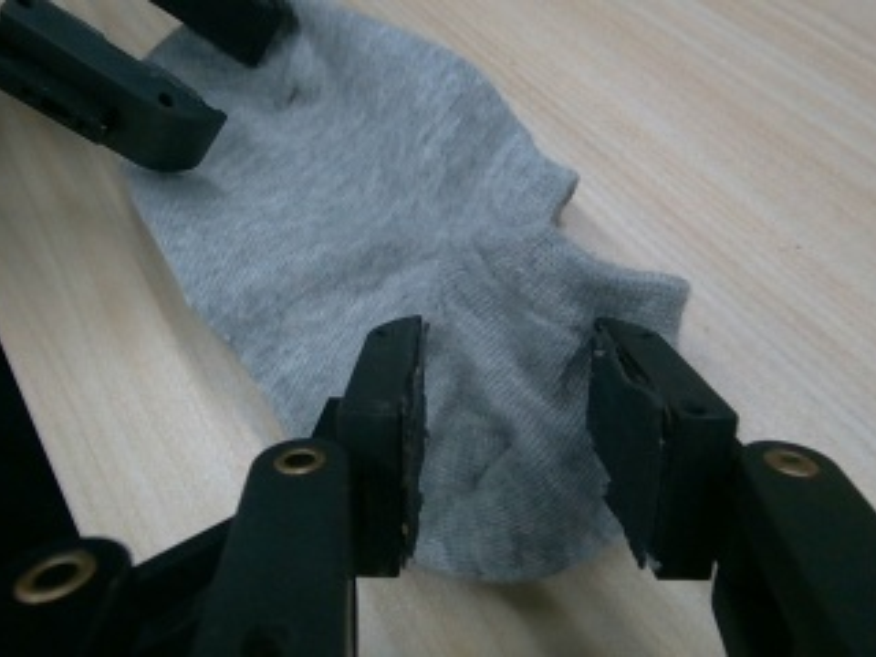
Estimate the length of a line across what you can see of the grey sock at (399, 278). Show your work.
Actual span: about 7.1 cm
Edges: (274, 401), (535, 147)
Apparent span = sqrt((535 - 274)^2 + (401 - 147)^2) = 364 px
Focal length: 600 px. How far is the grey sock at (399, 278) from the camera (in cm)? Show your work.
Distance from the camera = focal length * actual span / apparent span = 600 * 7.1 / 364 = 11.7 cm
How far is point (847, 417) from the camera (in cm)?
11.9
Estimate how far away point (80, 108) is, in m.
0.119
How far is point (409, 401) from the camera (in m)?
0.075
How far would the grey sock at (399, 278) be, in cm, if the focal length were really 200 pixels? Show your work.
Distance from the camera = focal length * actual span / apparent span = 200 * 7.1 / 364 = 3.9 cm
